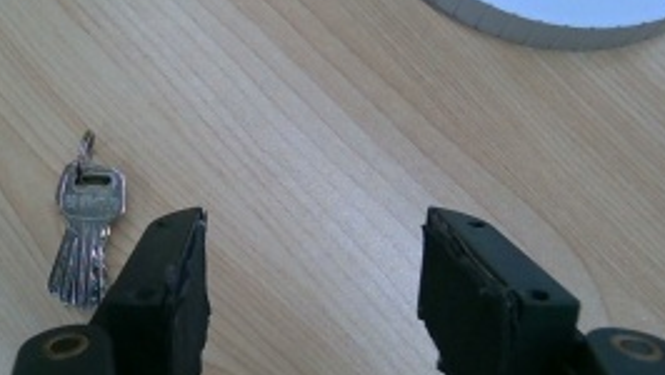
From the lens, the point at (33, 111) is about 21 centimetres away.
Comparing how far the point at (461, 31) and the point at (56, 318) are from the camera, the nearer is the point at (56, 318).
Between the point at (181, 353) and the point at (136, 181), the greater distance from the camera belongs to the point at (136, 181).
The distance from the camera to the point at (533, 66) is 23 centimetres.
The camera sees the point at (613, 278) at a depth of 21 centimetres.
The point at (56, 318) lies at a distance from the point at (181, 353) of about 14 centimetres.
